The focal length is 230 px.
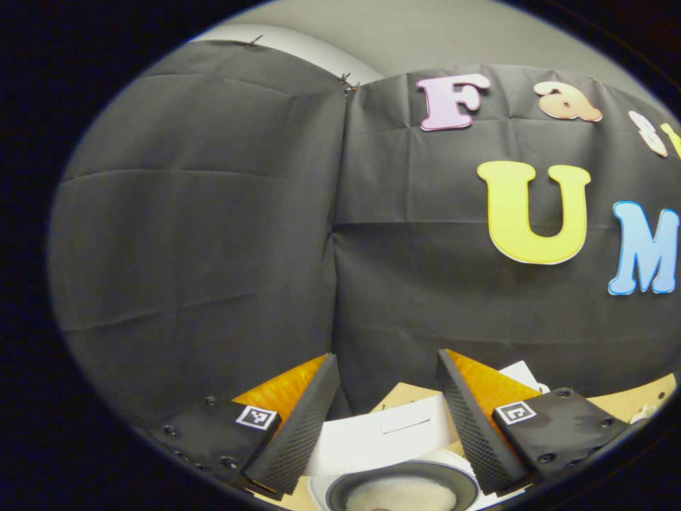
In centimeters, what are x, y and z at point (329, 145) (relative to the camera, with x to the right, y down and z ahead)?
(-6.7, -52.9, 86.7)

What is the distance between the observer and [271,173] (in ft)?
2.305

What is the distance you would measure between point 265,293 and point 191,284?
25.3 cm

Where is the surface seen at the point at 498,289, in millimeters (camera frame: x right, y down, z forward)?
(439, 112, 517)

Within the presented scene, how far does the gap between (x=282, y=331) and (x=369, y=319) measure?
31.9cm

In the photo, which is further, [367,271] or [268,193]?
[367,271]

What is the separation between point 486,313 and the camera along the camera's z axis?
534 mm

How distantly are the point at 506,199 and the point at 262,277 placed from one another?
0.793 meters

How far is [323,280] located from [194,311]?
1.627ft

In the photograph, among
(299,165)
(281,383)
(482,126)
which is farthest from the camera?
(299,165)

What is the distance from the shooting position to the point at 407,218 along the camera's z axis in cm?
71.8

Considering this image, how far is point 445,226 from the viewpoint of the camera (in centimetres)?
62.7

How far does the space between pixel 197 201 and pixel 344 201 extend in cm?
56.2

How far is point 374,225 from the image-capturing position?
791 millimetres

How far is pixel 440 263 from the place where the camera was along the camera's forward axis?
0.636 meters

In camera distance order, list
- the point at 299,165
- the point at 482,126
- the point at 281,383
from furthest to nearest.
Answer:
the point at 299,165, the point at 482,126, the point at 281,383

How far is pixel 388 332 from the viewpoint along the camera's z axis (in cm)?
74.3

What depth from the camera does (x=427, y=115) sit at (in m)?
0.674

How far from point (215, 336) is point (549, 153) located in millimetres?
1194

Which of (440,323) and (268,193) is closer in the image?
(440,323)

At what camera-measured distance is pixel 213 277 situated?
58.6 cm

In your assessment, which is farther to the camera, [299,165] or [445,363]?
[299,165]

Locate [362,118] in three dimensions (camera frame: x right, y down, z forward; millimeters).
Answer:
(67, -729, 877)
